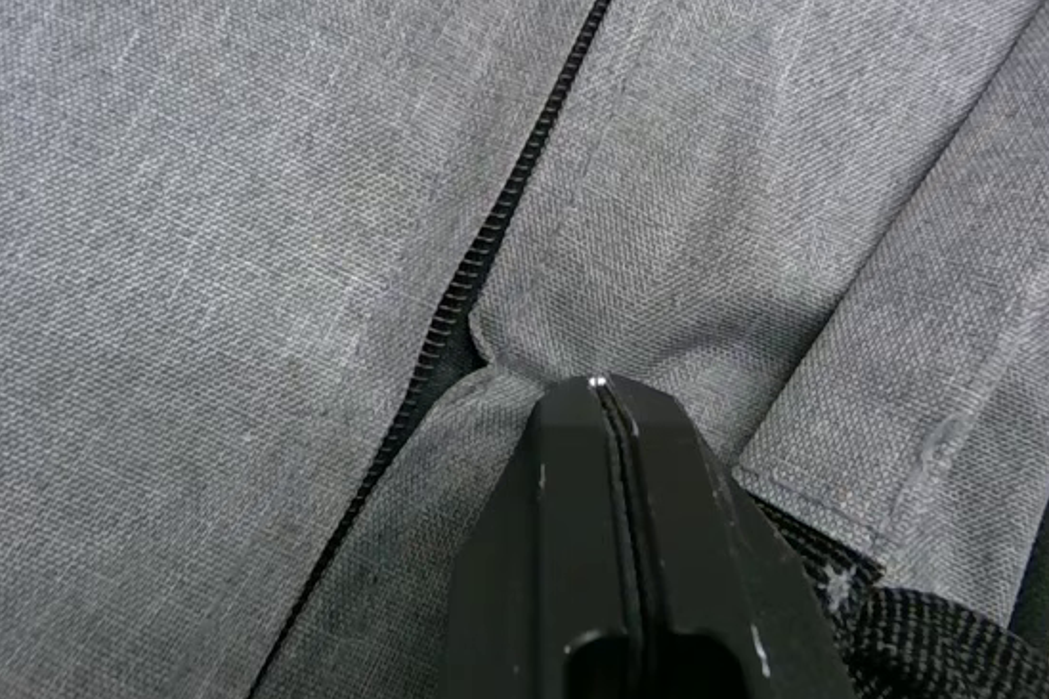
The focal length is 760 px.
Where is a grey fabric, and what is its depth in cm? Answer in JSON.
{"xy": [740, 186], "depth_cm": 10.3}
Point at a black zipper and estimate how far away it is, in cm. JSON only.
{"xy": [451, 314], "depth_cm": 9.8}
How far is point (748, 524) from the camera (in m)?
0.069
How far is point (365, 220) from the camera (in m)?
0.091
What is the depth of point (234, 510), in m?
0.082
